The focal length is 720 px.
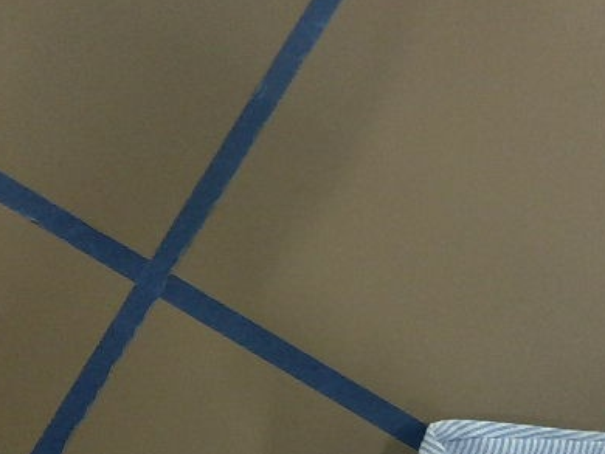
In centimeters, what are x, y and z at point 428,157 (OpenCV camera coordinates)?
(4.8, -2.6, 27.6)

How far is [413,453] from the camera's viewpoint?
0.260m

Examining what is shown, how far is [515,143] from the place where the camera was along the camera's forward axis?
27.8 cm

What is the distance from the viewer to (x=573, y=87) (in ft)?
0.927

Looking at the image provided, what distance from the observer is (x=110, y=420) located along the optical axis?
25.8 cm

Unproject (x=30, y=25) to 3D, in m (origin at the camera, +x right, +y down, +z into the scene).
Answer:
(-0.102, -0.076, 0.279)

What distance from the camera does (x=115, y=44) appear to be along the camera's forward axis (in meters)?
0.279

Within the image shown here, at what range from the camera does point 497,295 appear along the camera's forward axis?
0.885 feet

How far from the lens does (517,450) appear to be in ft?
0.847

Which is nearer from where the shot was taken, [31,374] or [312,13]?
[31,374]

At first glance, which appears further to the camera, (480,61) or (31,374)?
(480,61)

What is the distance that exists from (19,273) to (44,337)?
25mm

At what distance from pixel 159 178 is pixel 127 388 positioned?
78 millimetres

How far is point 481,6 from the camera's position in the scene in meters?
0.286

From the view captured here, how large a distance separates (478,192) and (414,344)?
0.063m

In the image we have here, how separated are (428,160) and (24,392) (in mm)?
173

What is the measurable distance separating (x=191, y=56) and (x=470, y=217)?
122 millimetres

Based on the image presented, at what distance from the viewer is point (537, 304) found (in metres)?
0.270

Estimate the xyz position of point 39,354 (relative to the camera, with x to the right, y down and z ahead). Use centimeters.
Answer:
(-9.6, 4.6, 26.0)

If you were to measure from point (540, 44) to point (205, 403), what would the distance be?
0.187m
